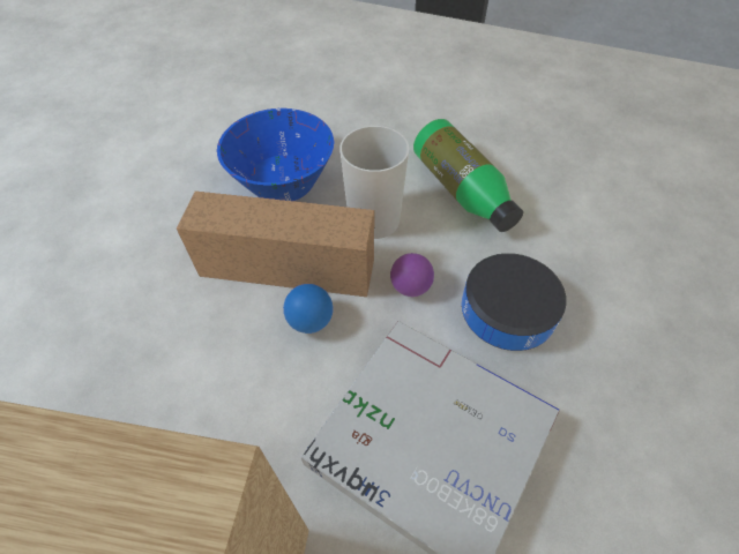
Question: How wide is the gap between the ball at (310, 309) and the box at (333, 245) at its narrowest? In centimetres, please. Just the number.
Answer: 1.1

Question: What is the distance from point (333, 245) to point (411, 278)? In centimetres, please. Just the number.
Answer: 7.6

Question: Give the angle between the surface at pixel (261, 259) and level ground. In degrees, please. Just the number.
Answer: 90

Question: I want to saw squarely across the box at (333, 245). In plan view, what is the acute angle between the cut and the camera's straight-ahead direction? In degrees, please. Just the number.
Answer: 9

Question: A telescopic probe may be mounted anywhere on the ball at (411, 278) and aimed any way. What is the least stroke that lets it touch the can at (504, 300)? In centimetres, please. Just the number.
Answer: 2.8

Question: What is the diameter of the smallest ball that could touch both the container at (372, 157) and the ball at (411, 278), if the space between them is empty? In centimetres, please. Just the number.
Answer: 4.5

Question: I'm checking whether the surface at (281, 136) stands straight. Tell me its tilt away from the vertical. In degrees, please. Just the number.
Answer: 27

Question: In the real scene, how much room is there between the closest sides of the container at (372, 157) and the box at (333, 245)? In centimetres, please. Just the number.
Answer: 2.2

